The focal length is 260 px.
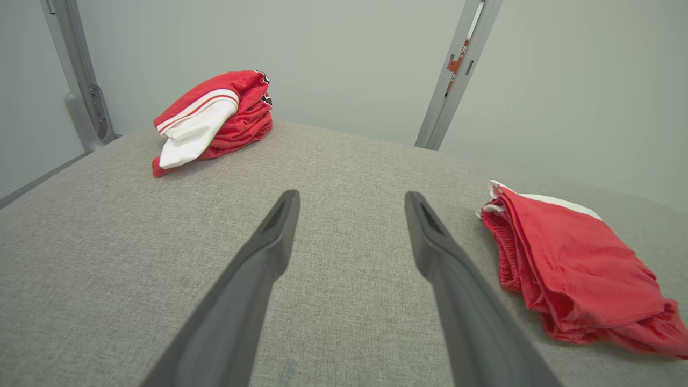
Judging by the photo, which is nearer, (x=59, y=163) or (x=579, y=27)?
(x=579, y=27)

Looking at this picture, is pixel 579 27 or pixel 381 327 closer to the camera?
pixel 381 327

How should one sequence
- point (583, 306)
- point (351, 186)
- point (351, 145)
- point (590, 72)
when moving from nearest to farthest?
point (583, 306) < point (351, 186) < point (351, 145) < point (590, 72)

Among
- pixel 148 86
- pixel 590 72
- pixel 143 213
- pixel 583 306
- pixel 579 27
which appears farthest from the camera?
pixel 148 86

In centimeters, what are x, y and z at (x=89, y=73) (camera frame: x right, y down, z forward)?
(-74.2, -32.4, 73.0)

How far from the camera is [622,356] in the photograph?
19.5 cm

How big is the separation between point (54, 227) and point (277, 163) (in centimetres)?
20.9

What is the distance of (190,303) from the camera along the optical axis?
7.00 inches

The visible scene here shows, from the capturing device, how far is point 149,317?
16.6 cm

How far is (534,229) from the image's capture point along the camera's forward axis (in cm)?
22.1

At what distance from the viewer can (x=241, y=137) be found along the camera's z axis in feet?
1.081

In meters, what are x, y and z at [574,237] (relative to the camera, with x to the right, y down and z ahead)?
(0.216, 0.050, 0.236)

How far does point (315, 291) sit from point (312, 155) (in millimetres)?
204

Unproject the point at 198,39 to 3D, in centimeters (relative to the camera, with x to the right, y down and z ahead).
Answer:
(-37.8, -37.9, 67.3)

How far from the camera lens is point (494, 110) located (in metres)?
0.710

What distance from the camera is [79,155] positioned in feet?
2.319

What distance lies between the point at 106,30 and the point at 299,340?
0.948m

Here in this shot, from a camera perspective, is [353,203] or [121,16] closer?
[353,203]

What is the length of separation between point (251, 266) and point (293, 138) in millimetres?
346

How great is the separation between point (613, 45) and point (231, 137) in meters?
0.888

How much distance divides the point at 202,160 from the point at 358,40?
0.514 m

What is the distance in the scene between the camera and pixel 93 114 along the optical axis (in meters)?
0.764

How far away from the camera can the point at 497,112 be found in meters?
0.711
